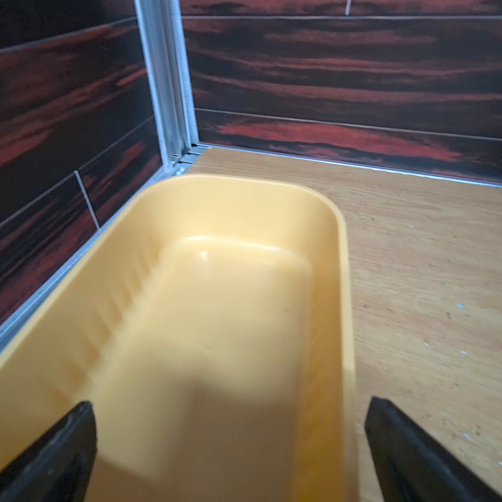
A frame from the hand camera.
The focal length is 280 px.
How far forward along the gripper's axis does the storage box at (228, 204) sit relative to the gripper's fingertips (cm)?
18.5 cm more.
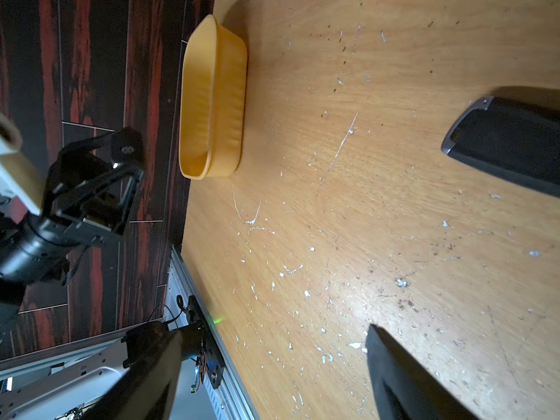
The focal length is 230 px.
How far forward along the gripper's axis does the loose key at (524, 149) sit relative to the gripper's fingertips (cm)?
7.0 cm more.
